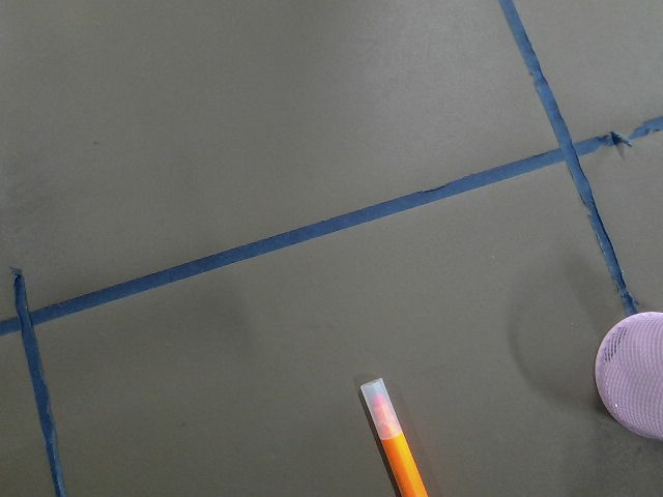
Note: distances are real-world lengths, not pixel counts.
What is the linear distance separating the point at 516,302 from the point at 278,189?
184 millimetres

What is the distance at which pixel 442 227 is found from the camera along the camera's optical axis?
34.0 cm

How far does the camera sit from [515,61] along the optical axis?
14.02 inches

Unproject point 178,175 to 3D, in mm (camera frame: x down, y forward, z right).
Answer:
(-55, 350, -111)

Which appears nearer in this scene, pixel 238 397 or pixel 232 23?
pixel 238 397

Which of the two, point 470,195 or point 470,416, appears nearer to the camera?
point 470,416

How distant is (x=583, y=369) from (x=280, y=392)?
206mm

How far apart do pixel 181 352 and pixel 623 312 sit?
30.4 cm

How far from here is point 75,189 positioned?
35.0 centimetres

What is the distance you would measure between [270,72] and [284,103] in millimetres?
26

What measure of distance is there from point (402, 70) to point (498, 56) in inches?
2.85

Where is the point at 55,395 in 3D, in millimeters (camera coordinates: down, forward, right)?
(99, 330, -190)

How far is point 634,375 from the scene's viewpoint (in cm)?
30.5

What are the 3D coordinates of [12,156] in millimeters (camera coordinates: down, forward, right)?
(-70, 355, -236)

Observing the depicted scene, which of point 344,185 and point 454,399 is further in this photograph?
point 344,185

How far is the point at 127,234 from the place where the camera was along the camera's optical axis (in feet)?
1.131

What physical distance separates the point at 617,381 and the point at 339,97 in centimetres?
27.1

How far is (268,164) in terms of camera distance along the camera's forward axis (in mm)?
350

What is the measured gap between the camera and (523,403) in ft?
1.059

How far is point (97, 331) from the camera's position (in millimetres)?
336

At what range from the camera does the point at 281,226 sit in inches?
13.51
